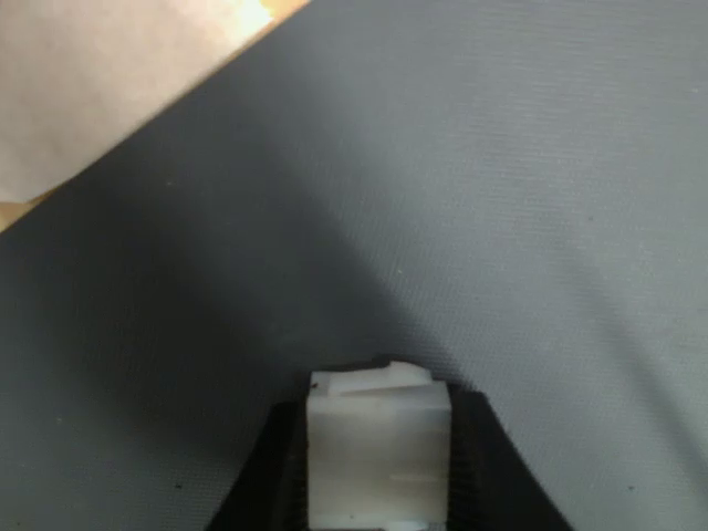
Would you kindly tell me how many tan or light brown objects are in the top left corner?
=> There appears to be one, which is only partly in view.
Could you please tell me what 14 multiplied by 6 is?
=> 14 multiplied by 6 is 84.
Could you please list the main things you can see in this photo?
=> I can see a grey textured surface, a whitish blocky piece with dark parts on either side of it, and part of a flat tan object with an orange-yellow edge.
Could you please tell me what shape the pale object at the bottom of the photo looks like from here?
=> It looks roughly square, with slightly uneven edges at the top.
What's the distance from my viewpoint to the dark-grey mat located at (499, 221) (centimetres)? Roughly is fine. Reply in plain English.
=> Approximately 11 cm.
